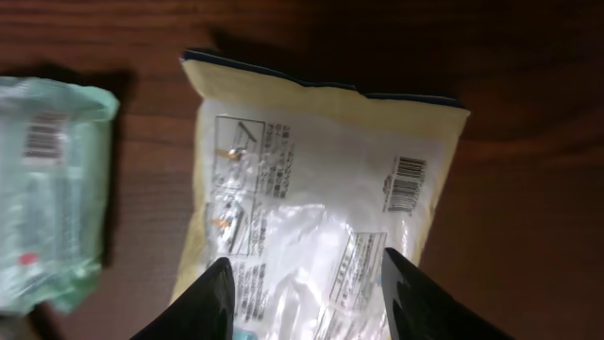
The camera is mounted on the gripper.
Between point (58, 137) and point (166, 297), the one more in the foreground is point (58, 137).
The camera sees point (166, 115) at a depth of 16.1cm.
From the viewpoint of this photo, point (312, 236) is 15.3cm away.
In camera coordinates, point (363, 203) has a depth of 15.0cm.
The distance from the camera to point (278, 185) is 14.6cm.
